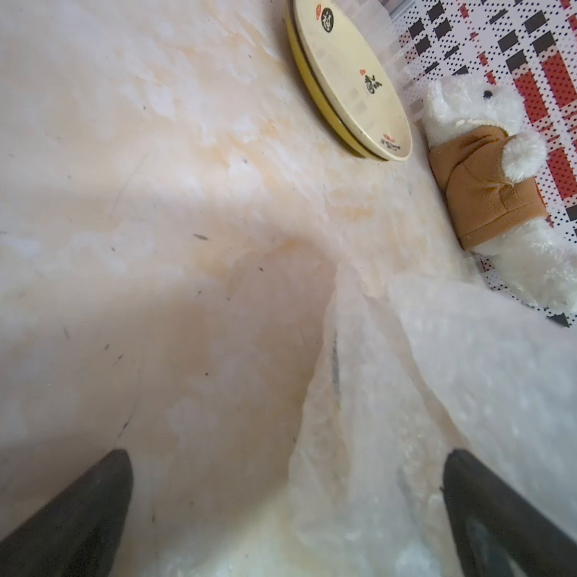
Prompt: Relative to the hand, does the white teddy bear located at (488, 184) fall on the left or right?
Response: right

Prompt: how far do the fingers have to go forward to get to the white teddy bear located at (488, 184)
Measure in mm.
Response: 321

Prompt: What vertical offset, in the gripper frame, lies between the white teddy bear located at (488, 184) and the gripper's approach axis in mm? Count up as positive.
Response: 16

